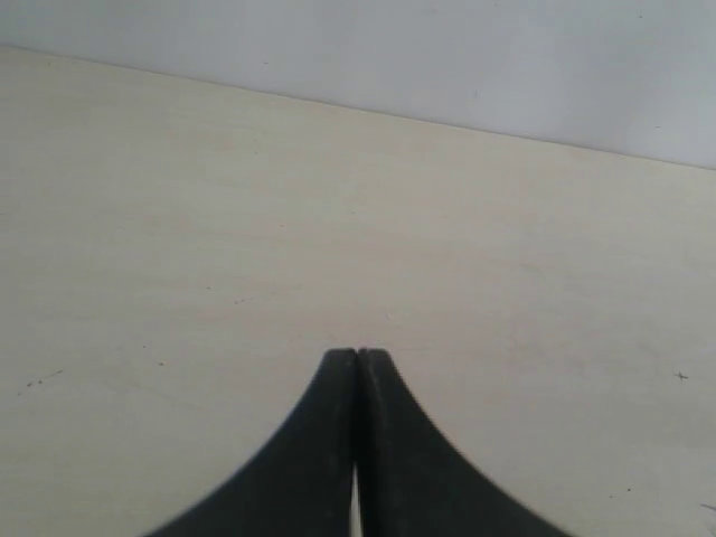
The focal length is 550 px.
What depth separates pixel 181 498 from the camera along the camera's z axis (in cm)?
26.2

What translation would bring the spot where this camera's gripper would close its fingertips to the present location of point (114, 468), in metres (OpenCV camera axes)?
(-0.117, 0.076, 0.148)

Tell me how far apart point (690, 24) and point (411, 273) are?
468 millimetres

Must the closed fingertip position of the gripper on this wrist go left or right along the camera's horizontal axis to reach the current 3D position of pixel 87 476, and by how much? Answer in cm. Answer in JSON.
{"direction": "left", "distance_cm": 12.8}

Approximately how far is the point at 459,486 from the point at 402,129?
605 millimetres

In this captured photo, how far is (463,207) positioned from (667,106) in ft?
1.143

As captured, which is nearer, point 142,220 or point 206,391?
point 206,391

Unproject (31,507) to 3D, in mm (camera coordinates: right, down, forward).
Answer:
(-143, 117, 246)

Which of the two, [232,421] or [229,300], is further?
[229,300]

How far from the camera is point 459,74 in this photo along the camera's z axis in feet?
2.141

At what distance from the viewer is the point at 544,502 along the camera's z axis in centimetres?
29.5

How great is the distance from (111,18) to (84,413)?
0.470 metres

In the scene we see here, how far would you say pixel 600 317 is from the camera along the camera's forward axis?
43.2 cm

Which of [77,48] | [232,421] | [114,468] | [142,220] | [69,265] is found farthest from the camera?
[77,48]

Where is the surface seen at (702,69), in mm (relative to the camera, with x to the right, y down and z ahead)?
(409, -205, 657)

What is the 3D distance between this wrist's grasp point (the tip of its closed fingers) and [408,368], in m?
0.239

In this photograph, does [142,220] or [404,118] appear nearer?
[142,220]

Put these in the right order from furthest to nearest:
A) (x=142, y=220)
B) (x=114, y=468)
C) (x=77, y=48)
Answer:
(x=77, y=48) > (x=142, y=220) > (x=114, y=468)

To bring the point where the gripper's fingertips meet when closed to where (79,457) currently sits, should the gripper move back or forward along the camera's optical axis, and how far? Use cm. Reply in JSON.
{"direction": "forward", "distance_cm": 14.8}

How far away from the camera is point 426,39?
0.625 m

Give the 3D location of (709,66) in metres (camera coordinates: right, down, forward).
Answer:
(0.416, -0.208, 0.654)

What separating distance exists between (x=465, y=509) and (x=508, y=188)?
1.781ft

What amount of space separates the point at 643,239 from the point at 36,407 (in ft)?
1.711

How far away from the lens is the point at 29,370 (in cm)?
30.0

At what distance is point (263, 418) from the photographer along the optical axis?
303mm

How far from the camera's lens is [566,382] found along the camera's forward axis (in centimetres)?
36.9

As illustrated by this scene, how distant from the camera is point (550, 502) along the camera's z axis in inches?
11.65
